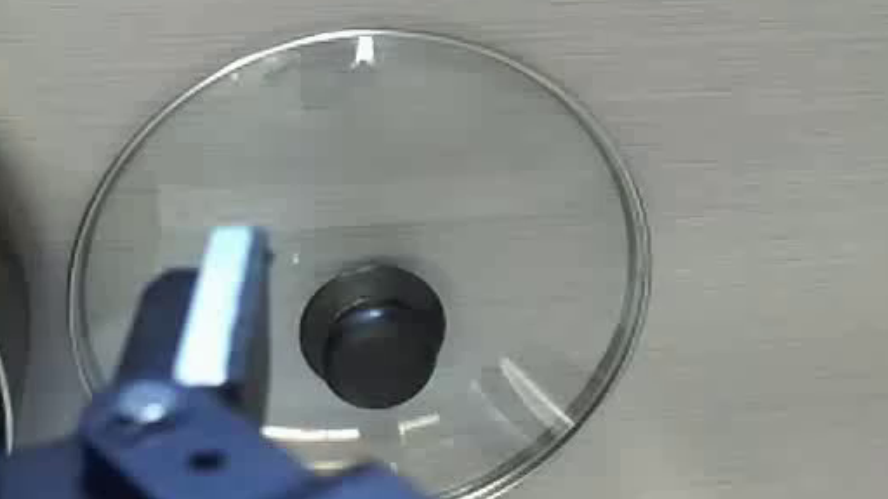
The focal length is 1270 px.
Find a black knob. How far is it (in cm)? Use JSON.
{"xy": [374, 317], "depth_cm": 49.1}
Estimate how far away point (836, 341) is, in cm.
59.2
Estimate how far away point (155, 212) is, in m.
0.523
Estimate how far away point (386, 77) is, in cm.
50.9
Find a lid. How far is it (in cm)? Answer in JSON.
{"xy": [428, 178], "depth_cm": 53.1}
